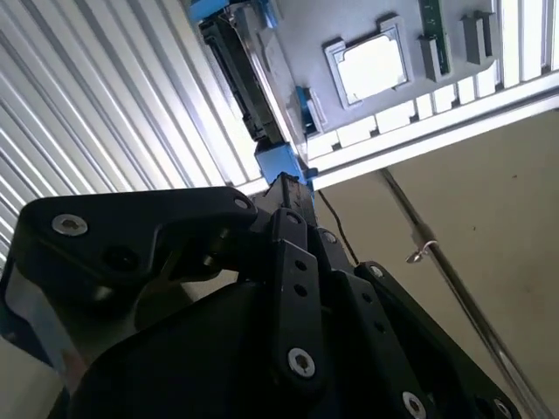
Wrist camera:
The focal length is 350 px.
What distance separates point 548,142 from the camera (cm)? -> 121.6 centimeters.
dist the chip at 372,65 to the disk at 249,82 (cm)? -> 16.5 centimeters.
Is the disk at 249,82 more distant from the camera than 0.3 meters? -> No.
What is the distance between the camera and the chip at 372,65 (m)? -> 0.293 meters.
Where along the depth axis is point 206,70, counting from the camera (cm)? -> 31.5 centimeters.
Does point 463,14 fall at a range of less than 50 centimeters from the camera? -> Yes.
